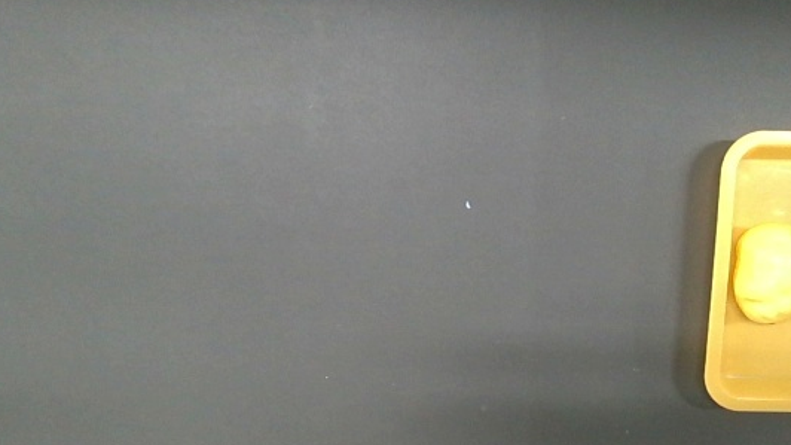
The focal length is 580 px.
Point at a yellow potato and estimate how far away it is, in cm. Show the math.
Position in the image: (775, 270)
Endpoints: (773, 223), (773, 322)
Size in pixels = 322 - 223 = 99 px
True size ≈ 9.0 cm
Depth = focal length × true size / size in pixels = 580 × 9.0 / 99 = 52.7 cm
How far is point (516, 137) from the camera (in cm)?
54.8
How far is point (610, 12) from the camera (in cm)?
53.2
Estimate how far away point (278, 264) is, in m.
0.567
